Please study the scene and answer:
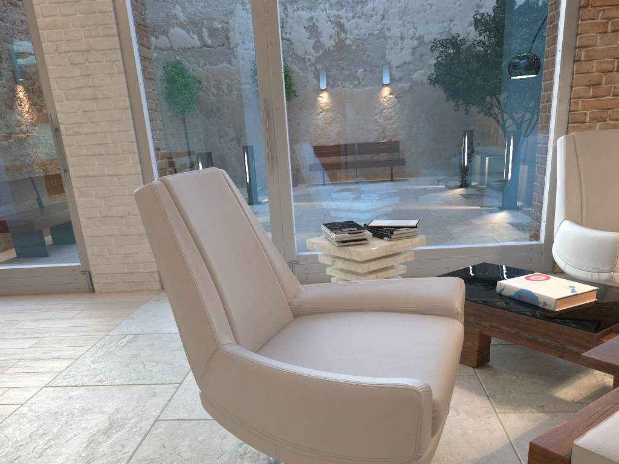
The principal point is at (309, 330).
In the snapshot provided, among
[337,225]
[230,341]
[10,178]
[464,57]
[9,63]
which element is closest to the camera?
[230,341]

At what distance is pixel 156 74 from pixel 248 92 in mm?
658

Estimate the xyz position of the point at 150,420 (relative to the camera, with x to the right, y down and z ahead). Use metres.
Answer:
(-0.67, 0.38, 2.22)

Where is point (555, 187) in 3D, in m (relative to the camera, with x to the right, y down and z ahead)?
(1.72, -1.00, 3.70)

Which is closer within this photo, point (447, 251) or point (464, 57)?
point (464, 57)

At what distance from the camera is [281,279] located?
203 centimetres

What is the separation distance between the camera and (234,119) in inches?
148

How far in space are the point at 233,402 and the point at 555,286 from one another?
1556mm

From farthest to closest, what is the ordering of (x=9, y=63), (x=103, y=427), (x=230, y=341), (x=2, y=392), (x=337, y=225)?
(x=9, y=63) → (x=337, y=225) → (x=2, y=392) → (x=103, y=427) → (x=230, y=341)

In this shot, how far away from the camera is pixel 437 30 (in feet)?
11.4

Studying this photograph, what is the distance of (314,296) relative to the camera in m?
2.07

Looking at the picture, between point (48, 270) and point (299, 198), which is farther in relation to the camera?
point (48, 270)

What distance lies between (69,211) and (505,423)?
3.50 meters

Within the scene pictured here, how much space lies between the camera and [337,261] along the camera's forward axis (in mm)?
3014

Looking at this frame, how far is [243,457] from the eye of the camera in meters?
1.93

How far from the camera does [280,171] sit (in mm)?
3800

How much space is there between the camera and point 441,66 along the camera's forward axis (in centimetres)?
354

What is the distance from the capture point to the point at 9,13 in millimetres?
3629

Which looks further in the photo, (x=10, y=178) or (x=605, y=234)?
(x=10, y=178)

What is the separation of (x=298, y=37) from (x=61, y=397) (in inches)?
108

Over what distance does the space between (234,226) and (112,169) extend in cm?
245

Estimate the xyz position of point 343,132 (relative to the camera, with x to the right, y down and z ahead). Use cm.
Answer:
(24, -140, 373)

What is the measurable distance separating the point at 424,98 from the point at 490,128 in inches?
19.9
